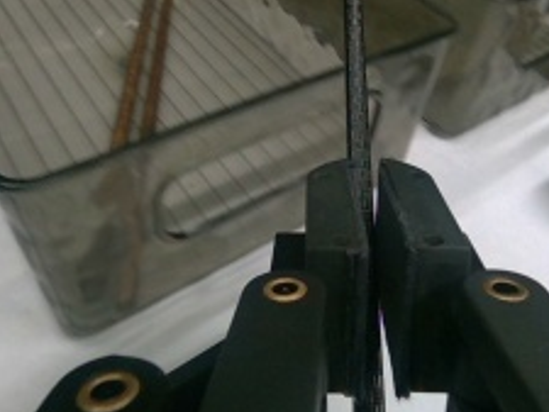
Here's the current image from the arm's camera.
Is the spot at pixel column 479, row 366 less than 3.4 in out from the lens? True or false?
True
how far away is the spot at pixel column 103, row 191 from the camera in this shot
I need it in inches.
5.2 in
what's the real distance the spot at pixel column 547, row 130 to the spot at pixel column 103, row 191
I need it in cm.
22.9 cm
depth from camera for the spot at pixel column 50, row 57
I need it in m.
0.268 m
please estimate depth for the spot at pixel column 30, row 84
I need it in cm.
25.4 cm
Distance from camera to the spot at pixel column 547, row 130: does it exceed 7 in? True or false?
True
